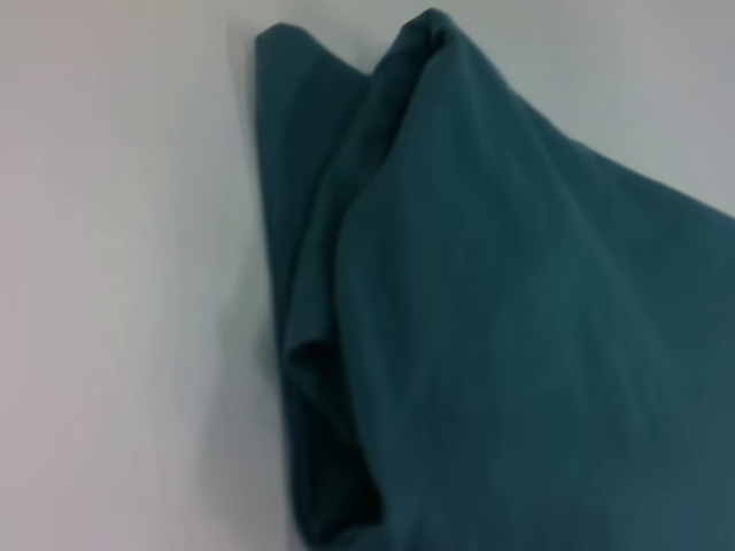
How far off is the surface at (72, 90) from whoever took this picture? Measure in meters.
0.223 m.
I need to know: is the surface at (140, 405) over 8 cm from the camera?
Yes.
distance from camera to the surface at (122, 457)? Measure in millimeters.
178 mm.
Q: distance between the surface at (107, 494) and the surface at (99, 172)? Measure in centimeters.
9.6 cm.
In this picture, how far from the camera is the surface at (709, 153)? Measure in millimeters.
553 mm.
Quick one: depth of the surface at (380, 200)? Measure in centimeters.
25.6 cm.
